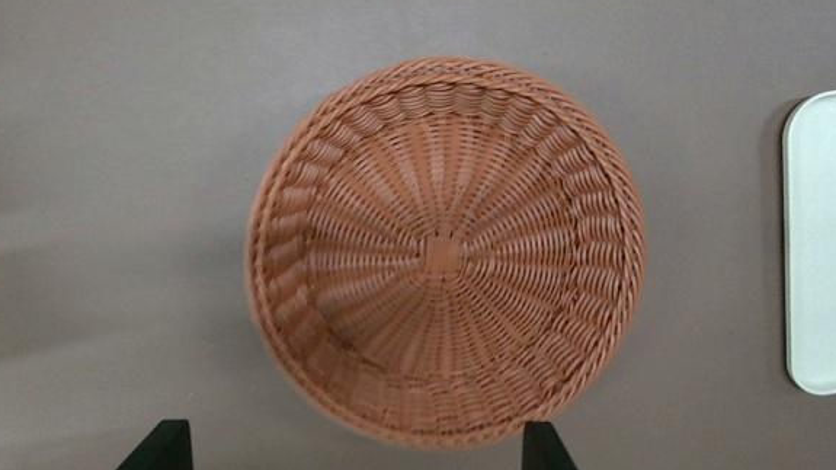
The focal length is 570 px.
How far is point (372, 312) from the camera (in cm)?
46.2
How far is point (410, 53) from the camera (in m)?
0.431
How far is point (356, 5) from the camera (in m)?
0.423
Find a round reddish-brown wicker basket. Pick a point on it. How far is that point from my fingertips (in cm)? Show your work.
Where the fingertips would meet: pixel (361, 430), depth ~ 16.3 cm
Round reddish-brown wicker basket: pixel (447, 245), depth ~ 45.3 cm
Forward = object depth - fingertip depth = 45.3 - 16.3 = 29.0 cm
Right of the fingertips ~ 4.7 cm
Down from the fingertips ~ -5.6 cm
Straight-line distance = sqrt(forward**2 + right**2 + down**2) = sqrt(29.0**2 + 4.7**2 + (-5.6)**2) = 29.9 cm
